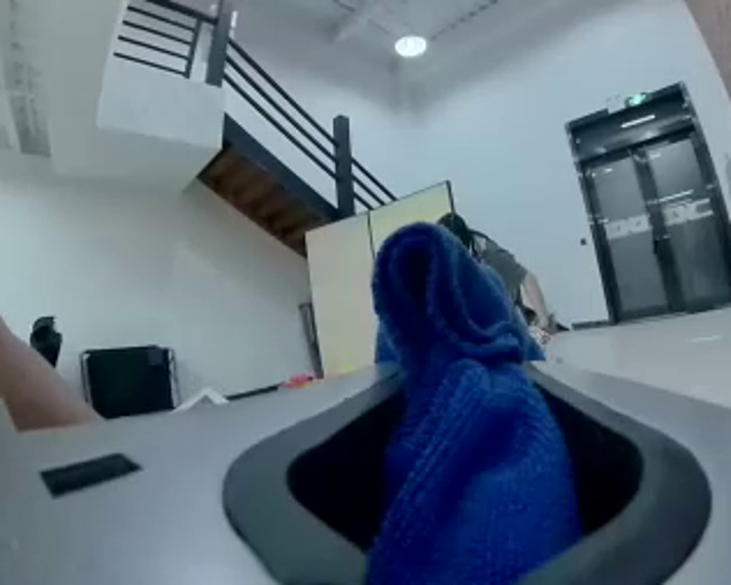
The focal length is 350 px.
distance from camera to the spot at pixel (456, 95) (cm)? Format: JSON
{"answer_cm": 580.0}

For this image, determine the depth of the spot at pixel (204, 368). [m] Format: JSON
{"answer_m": 4.250}

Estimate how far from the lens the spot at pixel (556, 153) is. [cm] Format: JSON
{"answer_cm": 457.7}

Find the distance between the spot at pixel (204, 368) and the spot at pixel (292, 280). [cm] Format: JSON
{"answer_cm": 159.7}

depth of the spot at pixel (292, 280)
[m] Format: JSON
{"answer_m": 5.072}

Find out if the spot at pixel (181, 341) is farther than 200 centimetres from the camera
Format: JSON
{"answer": true}

